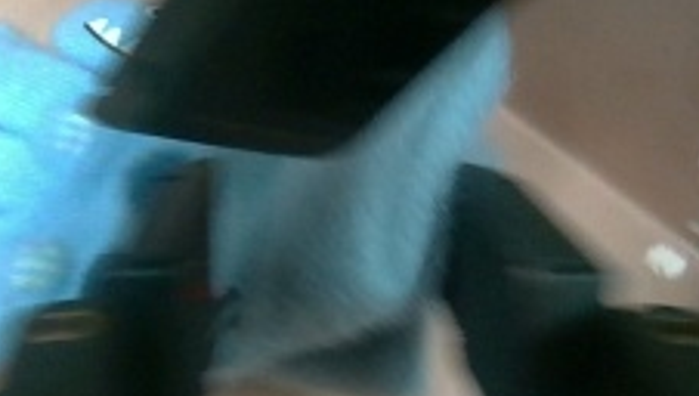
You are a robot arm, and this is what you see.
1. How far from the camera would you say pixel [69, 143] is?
Pixel [69, 143] sits about 13.0 cm away.
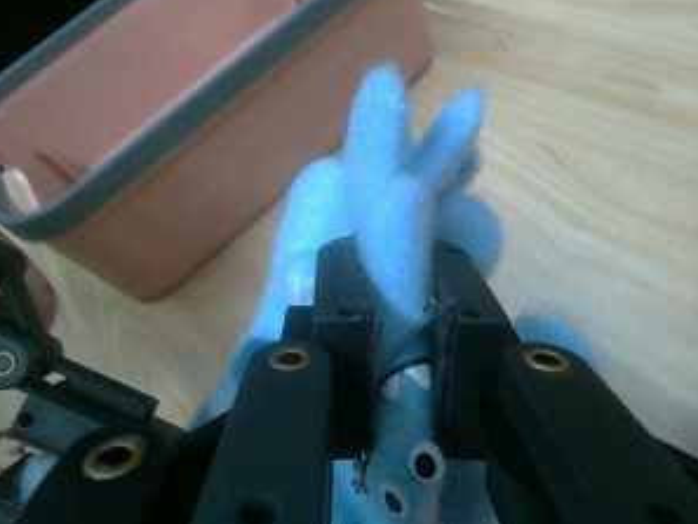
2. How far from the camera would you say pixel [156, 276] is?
Pixel [156, 276] sits about 27.5 cm away.
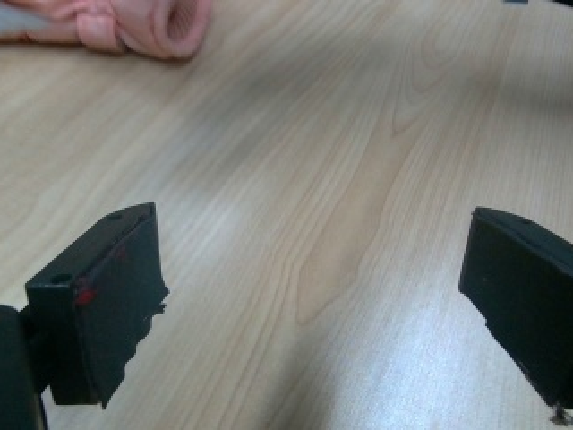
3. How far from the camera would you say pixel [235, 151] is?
Pixel [235, 151] sits about 20.4 cm away.
